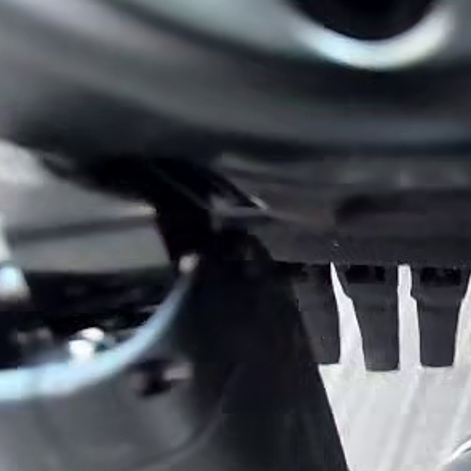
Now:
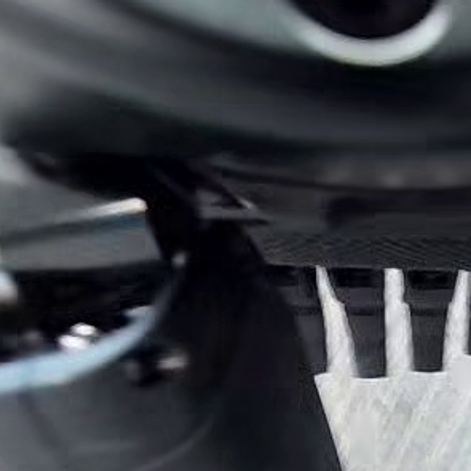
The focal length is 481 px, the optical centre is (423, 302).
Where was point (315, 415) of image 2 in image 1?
on the gripper
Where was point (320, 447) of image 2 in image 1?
on the gripper
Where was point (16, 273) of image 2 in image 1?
on the gripper
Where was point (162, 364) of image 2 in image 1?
on the gripper
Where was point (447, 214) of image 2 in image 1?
on the gripper
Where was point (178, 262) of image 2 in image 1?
on the gripper
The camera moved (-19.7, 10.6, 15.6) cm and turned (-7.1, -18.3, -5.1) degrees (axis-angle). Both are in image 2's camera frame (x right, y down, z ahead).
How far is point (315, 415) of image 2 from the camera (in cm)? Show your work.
In image 1: it moves with the camera, so can't triangulate
Depth ≈ 7.0 cm
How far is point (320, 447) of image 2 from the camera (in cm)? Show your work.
In image 1: it moves with the camera, so can't triangulate
Depth ≈ 6.9 cm
